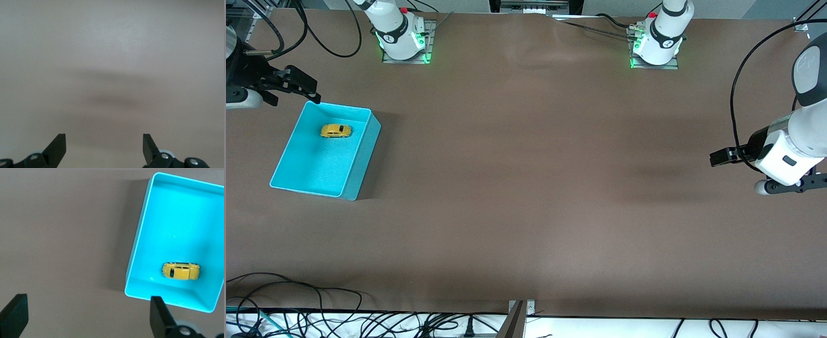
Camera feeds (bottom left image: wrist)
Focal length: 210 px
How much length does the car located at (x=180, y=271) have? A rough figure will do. 10 centimeters
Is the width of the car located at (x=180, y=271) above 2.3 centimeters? Yep
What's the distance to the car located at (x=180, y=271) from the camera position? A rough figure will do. 59 centimeters
